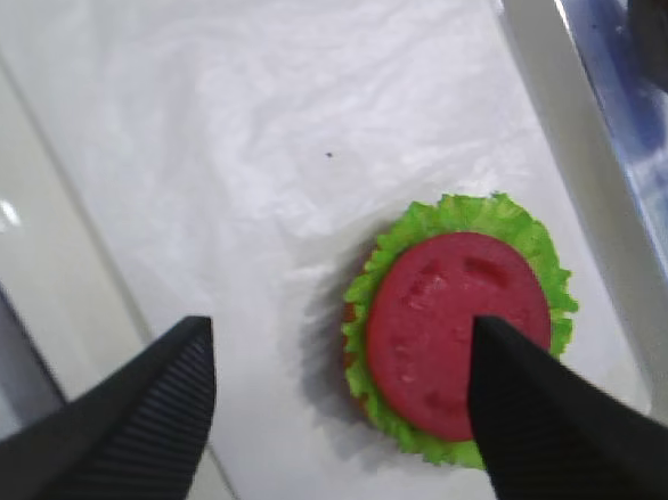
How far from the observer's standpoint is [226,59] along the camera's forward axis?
8.73 inches

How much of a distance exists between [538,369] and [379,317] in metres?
0.128

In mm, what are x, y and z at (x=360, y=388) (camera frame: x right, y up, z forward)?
(11, -54, 221)

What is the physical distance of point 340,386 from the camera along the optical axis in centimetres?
24.3

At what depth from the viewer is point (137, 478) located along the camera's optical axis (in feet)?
0.262

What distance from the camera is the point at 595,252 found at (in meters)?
0.285

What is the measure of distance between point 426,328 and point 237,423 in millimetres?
85

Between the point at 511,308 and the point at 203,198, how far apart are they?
135mm

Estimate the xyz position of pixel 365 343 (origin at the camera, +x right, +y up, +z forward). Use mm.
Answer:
(12, -37, 221)

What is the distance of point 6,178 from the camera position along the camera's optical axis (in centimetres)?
20.0

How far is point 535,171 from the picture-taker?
271 mm

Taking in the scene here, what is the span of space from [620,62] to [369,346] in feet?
0.674

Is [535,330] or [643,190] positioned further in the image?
[643,190]

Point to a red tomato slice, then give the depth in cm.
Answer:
(455, 321), 22.8 cm

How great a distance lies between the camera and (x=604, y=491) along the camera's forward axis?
0.066m

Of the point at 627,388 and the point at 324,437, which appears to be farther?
the point at 627,388

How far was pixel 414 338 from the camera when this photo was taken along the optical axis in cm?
22.2

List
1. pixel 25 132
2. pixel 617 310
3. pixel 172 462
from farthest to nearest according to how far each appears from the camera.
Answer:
pixel 617 310 > pixel 25 132 > pixel 172 462
